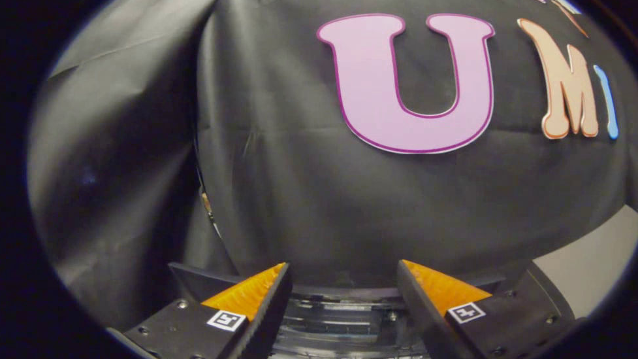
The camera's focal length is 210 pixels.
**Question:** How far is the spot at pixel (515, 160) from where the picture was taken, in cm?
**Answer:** 28 cm

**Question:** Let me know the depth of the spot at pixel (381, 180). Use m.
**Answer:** 0.37 m

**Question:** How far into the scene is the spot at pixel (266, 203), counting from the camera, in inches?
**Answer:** 16 in

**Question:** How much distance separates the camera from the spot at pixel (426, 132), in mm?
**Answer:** 319 mm

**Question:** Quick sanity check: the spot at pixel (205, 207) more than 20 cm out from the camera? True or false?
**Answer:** True

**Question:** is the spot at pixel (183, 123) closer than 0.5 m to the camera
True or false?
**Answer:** True

